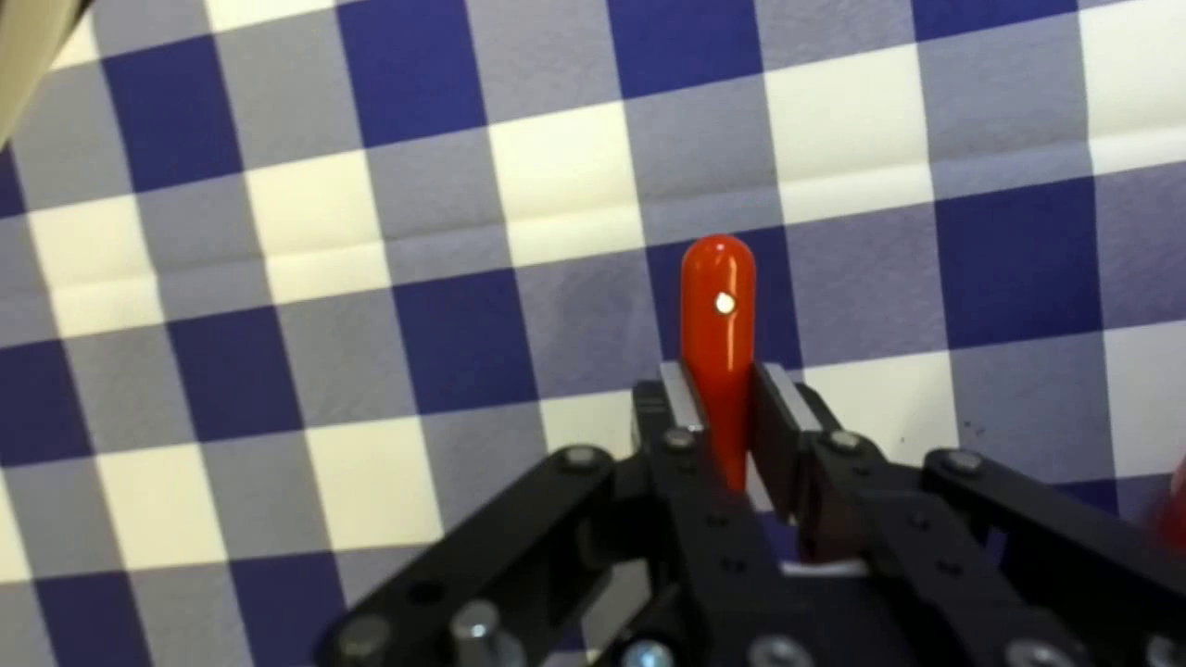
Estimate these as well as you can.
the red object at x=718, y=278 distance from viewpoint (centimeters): 16
